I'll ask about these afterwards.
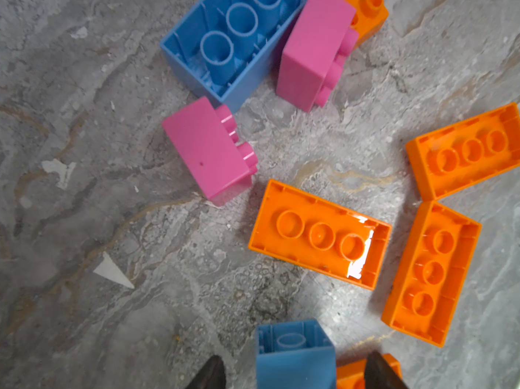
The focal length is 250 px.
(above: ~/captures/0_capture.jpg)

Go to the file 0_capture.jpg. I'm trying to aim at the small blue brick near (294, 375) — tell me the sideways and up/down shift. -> 0.0 inches right, then 0.2 inches down
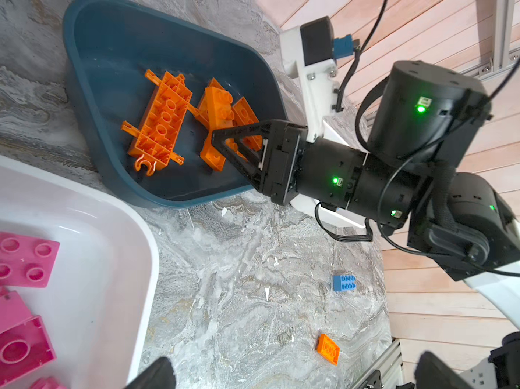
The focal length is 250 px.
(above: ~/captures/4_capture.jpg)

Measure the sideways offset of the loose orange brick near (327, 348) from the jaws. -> 2.7 inches right
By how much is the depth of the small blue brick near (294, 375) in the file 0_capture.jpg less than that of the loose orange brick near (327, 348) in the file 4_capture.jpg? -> 14.5 inches
